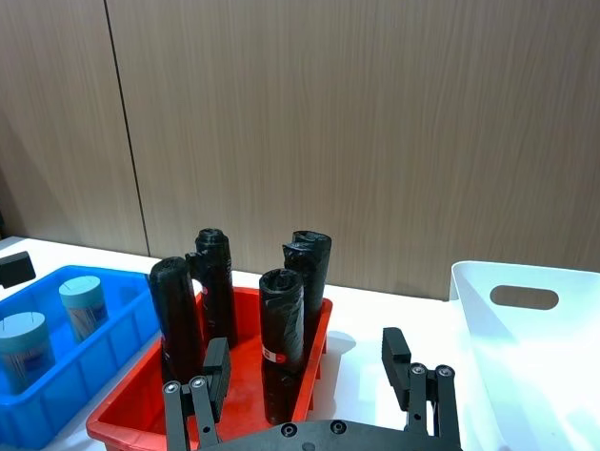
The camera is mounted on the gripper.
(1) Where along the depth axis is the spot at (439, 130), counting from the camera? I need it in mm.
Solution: approximately 521 millimeters
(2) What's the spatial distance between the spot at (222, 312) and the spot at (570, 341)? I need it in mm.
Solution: approximately 441 millimeters
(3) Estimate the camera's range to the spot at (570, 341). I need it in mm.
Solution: approximately 469 millimeters
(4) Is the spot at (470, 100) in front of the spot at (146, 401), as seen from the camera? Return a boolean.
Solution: false
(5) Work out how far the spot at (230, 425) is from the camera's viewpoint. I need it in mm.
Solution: approximately 388 millimeters
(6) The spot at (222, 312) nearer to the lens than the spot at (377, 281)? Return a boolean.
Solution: true
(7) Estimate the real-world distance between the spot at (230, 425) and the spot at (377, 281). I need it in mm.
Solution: approximately 338 millimeters
